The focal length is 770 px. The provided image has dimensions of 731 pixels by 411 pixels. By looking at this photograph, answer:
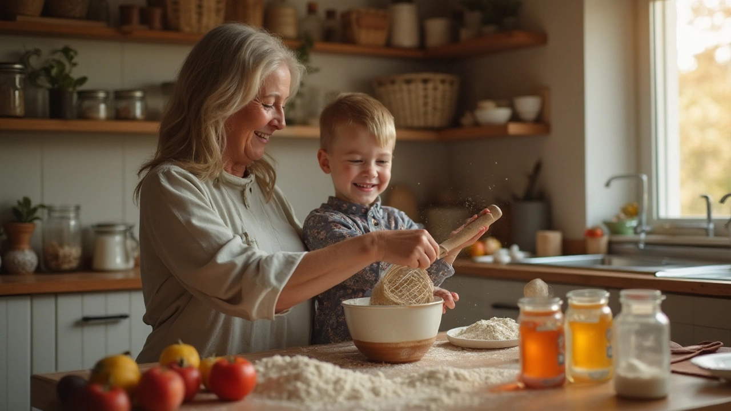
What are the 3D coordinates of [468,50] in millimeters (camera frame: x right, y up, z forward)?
(510, 771, 3822)

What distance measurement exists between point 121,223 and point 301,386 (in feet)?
7.76

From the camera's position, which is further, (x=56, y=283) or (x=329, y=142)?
(x=56, y=283)

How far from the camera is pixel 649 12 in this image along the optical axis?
3475mm

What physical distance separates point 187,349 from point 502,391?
52 cm

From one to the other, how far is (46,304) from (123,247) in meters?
0.48

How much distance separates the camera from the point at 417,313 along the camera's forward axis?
4.79 feet

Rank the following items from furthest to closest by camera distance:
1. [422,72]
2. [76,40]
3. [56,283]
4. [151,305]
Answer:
[422,72] > [76,40] > [56,283] > [151,305]

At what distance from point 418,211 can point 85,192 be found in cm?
156

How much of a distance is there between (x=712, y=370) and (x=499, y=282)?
1.74m

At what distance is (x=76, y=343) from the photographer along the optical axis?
2883 mm

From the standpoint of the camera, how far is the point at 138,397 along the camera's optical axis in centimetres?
113

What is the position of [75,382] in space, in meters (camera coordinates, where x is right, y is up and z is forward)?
(-0.44, -0.27, 1.16)

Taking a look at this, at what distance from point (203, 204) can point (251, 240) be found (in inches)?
9.6

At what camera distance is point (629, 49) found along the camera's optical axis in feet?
11.6

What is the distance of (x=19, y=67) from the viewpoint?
305 cm

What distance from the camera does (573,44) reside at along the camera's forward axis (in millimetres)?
3443

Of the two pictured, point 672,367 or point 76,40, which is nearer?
point 672,367

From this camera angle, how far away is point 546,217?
3.60 metres

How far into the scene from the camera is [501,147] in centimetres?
387

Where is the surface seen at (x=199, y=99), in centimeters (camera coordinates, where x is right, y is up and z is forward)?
(-38, 24, 174)

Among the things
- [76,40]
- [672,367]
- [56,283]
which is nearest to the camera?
[672,367]
